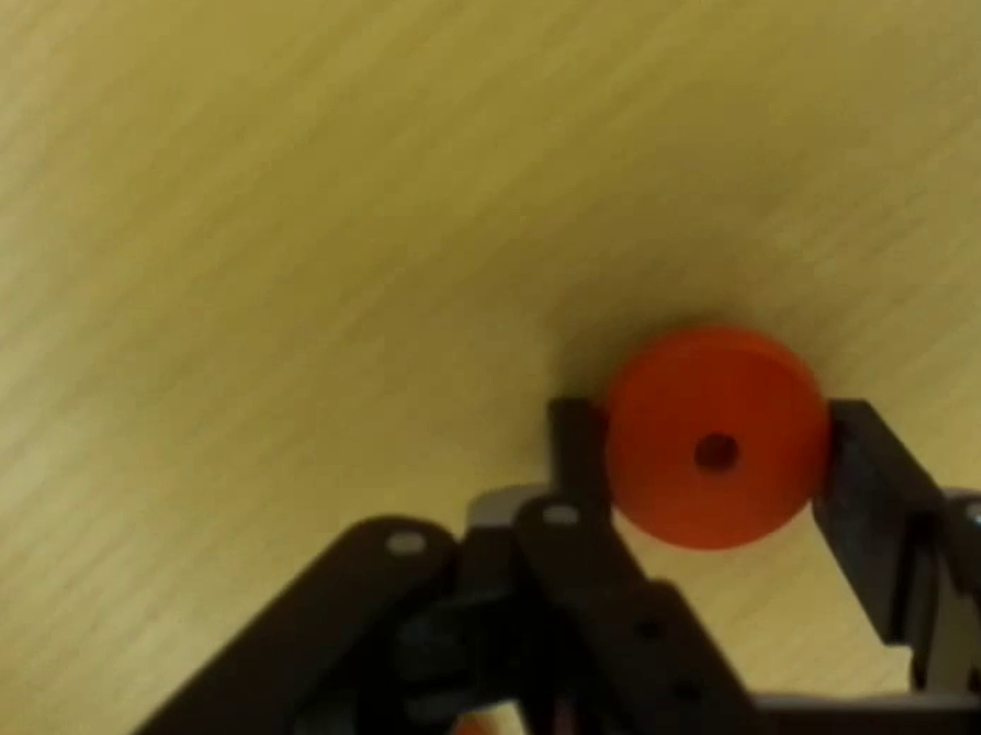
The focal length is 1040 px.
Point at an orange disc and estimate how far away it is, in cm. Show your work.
Pixel: (718, 407)
Endpoints: (718, 327), (718, 549)
Span in pixels = 549 − 327 = 222 px
Physical span ≈ 3.6 cm
Depth = focal length × physical span / span in pixels = 1040 × 3.6 / 222 = 16.9 cm
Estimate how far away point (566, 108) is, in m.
0.16
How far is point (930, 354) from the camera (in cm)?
17.5
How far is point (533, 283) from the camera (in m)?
0.17
